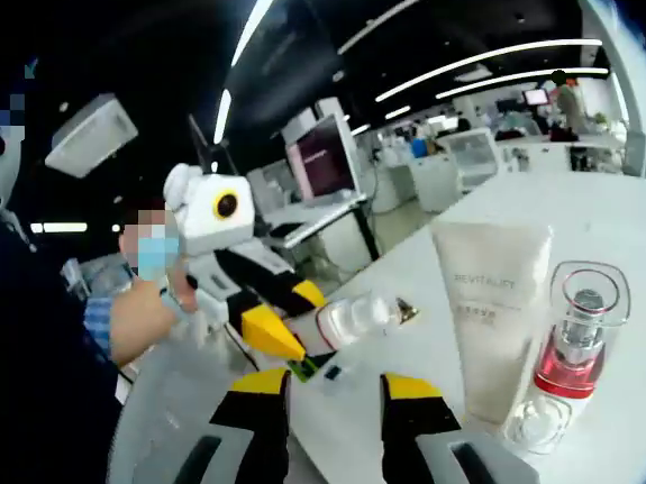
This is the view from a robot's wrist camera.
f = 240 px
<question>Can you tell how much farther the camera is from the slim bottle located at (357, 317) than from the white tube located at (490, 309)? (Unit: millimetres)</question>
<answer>approximately 39mm</answer>
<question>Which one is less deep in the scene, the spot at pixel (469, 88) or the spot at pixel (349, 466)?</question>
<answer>the spot at pixel (349, 466)</answer>
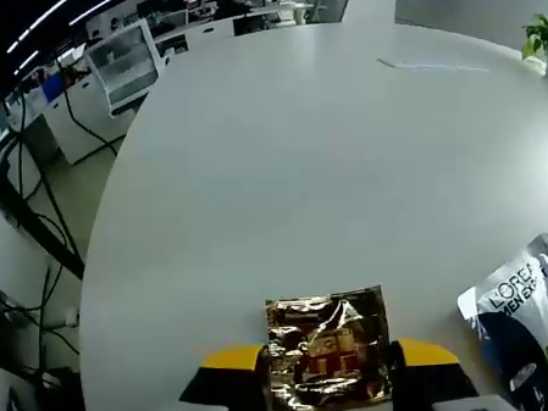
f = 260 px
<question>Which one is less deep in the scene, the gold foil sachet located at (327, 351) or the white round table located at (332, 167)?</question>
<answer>the gold foil sachet</answer>
